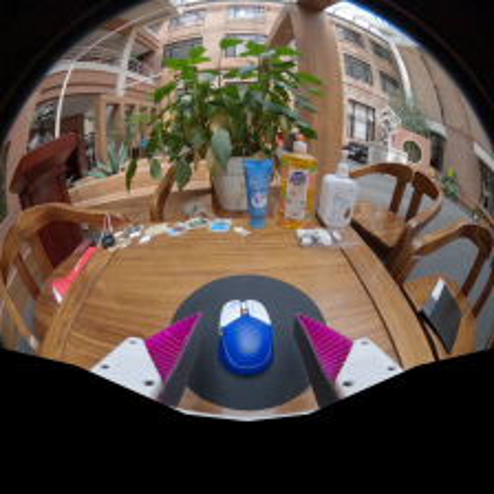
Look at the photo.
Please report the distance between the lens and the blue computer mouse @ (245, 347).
17.9 centimeters
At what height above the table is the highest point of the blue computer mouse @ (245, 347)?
4.5 centimeters
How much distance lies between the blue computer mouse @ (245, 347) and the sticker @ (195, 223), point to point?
37.1 centimeters
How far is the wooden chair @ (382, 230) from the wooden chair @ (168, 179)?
109.0 centimeters
